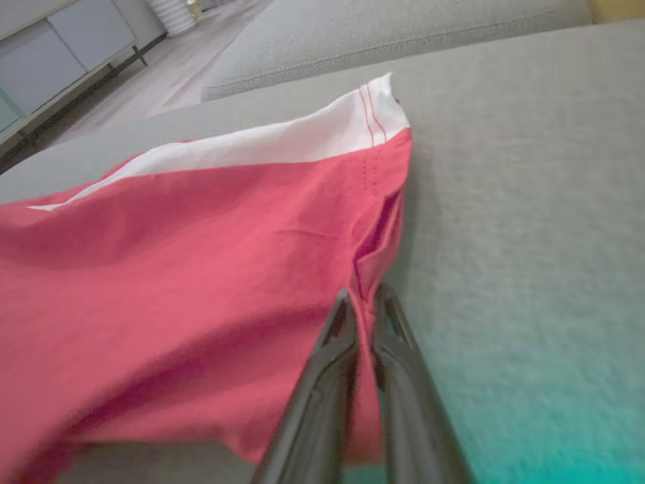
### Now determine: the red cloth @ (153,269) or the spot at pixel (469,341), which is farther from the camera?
I'd go with the red cloth @ (153,269).

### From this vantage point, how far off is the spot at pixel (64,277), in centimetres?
Around 17.0cm.

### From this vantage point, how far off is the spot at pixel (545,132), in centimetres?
About 13.1cm.

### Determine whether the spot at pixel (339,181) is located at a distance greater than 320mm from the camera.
No.

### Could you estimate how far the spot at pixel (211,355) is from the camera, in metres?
The depth is 0.106m.

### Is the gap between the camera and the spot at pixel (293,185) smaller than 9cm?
No.

